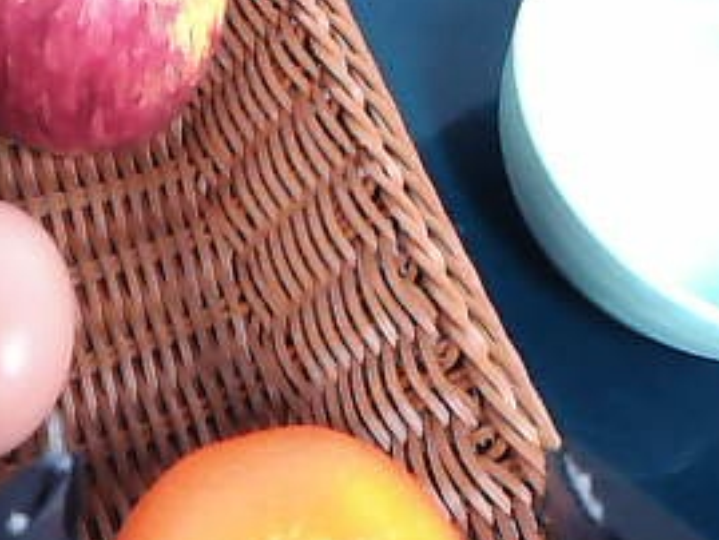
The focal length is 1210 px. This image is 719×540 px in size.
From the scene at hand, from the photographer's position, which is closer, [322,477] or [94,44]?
[322,477]

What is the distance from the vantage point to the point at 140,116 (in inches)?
11.45

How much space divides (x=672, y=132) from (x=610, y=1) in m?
0.050

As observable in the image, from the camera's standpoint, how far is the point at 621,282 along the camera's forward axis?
1.010 feet

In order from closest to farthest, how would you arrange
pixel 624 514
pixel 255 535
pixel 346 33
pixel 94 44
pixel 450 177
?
pixel 624 514, pixel 255 535, pixel 94 44, pixel 346 33, pixel 450 177

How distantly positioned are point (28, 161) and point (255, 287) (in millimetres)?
69

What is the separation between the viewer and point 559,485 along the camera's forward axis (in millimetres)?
120

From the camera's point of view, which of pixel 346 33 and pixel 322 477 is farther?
pixel 346 33

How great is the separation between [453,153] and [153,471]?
0.138 meters

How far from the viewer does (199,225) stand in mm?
323

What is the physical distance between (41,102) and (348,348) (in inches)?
3.68

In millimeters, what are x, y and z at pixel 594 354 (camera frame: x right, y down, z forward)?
(68, 24, 354)

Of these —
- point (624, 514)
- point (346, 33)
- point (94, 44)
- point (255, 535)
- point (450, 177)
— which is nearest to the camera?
point (624, 514)

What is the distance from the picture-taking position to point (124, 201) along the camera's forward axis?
0.323m

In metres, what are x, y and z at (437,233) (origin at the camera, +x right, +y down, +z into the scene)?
(0.018, -0.008, 0.282)

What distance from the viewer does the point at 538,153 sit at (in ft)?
0.998

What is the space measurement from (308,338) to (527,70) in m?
0.090

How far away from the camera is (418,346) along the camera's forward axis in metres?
0.281

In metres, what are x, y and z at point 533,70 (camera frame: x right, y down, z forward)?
(0.046, -0.053, 0.321)

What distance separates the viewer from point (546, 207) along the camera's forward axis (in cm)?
31.5

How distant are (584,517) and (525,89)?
21.2 cm

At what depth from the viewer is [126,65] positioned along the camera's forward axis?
0.901ft

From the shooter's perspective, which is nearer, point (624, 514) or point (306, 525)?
point (624, 514)
